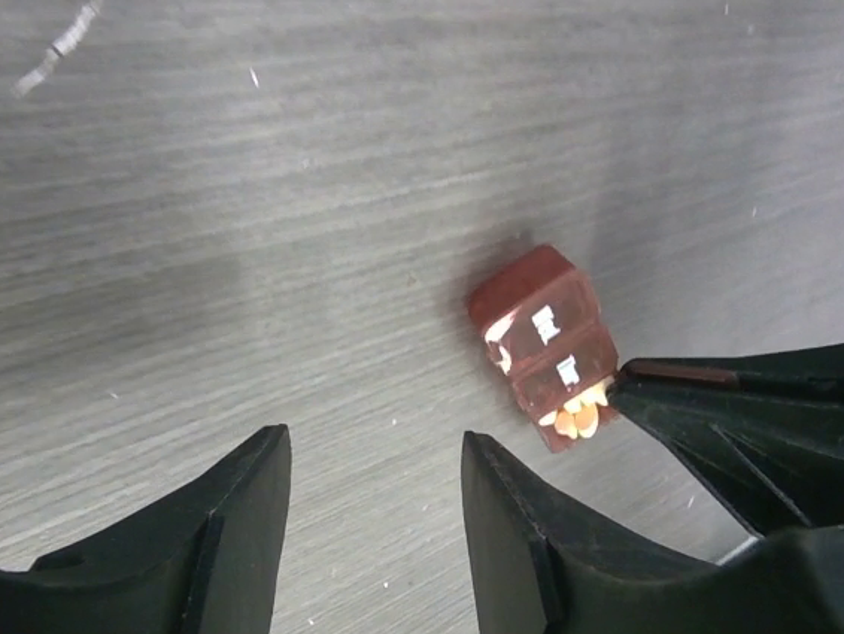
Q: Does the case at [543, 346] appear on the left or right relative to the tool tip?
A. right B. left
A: A. right
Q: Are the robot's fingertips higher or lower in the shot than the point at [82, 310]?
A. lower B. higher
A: A. lower
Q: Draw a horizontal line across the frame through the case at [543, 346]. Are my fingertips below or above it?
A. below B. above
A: A. below
